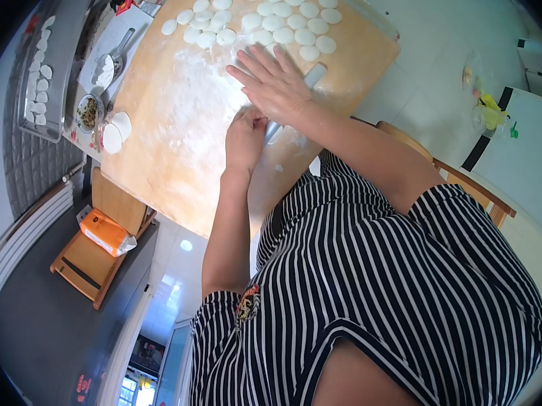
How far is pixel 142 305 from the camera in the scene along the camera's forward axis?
1804 mm

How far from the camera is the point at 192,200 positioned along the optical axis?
1.700 feet

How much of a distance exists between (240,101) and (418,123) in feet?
4.262

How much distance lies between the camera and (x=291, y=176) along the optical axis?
1.555 feet

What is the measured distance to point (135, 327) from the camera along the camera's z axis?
155.4 centimetres

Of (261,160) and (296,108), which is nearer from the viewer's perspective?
(296,108)

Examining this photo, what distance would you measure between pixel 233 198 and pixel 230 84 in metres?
0.242

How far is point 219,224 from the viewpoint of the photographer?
33.7cm

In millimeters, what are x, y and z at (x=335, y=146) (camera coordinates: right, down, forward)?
(102, -91, 311)

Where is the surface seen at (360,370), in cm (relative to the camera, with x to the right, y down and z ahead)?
(6.8, 13.0, 11.0)

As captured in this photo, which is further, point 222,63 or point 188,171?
point 188,171

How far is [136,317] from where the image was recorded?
5.362 ft

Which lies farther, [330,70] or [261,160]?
[261,160]

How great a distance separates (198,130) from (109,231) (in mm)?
1005

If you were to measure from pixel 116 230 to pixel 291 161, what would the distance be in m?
1.137

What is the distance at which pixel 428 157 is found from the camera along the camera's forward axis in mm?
759

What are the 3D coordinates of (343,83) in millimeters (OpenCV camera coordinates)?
(149, -252, 363)

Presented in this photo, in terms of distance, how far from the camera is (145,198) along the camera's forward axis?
1.713 ft

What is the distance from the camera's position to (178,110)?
40.3 cm

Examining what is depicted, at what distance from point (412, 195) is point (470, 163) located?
1.752 m

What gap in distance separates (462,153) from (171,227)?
2528 mm
